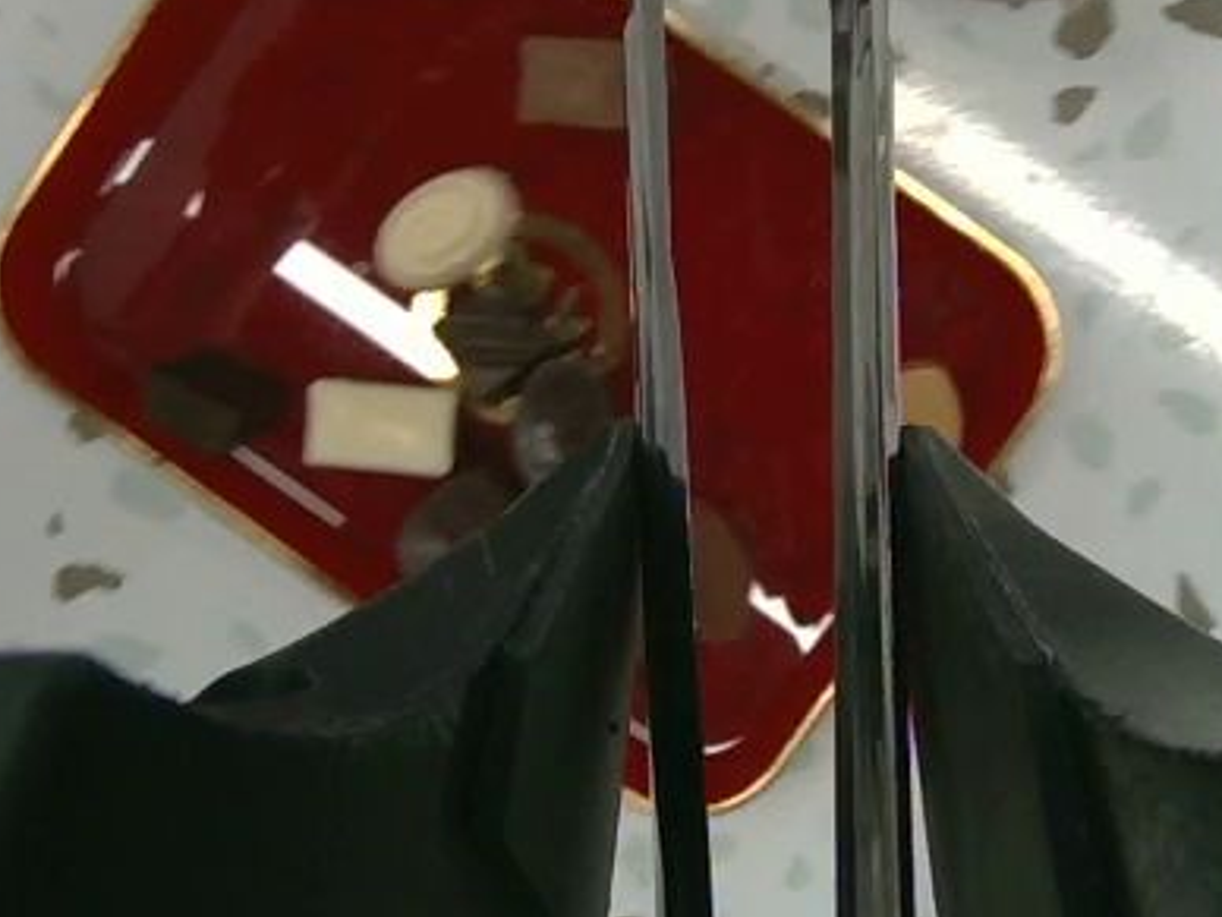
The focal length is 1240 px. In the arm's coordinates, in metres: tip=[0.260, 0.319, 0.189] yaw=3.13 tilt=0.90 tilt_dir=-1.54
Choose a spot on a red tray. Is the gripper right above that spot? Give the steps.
Red tray: at (222, 130)
Spot straight below the gripper: (808, 387)
Offset right in the image: about -0.155 m
Offset up in the image: about 0.066 m
Image right, in the arm's axes = (cos(yaw), sin(yaw)) = (cos(3.13), sin(3.13)) = (-1.000, 0.012)
Image up, in the arm's axes = (-sin(yaw), cos(yaw)) = (-0.012, -1.000)
Move = offset right * image right + offset up * image up = -0.155 * (-1.000, 0.012) + 0.066 * (-0.012, -1.000) = (0.154, -0.068) m
Target = tip + move = (0.260, 0.319) + (0.154, -0.068) = (0.414, 0.251) m
Length of the move = sqrt(0.154^2 + (-0.068)^2) = 0.168 m
Lined up (within 0.02 m)? 0.168 >= 0.02, so no
